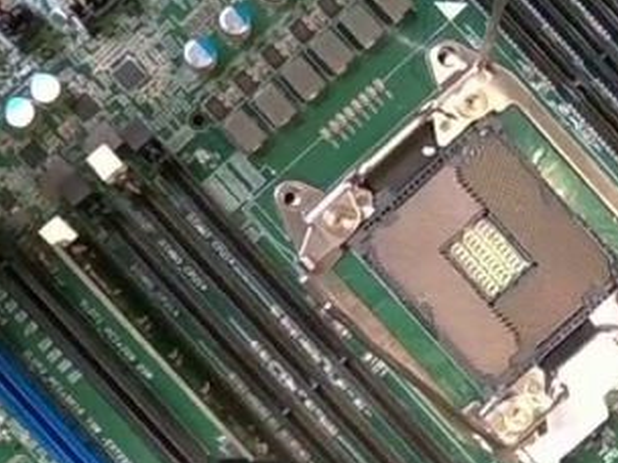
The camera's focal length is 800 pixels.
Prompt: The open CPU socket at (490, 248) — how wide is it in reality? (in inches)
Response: 3.4 inches

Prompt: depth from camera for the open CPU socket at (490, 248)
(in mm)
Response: 215 millimeters

